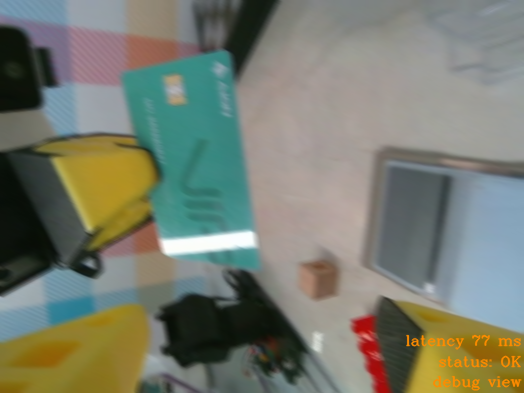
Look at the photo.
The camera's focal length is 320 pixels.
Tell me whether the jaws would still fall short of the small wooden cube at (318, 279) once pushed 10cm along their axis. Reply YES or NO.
YES.
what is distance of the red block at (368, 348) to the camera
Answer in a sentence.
From the viewpoint of this photo, the red block at (368, 348) is 27.2cm away.
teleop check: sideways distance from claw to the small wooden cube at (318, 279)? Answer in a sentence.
The lateral shift required before the jaws line up with the small wooden cube at (318, 279) is 5.9cm right.
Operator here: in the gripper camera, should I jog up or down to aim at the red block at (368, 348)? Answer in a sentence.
In the camera picture, the jaws need to travel toward the red block at (368, 348) by going down.
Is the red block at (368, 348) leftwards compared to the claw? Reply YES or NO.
NO.
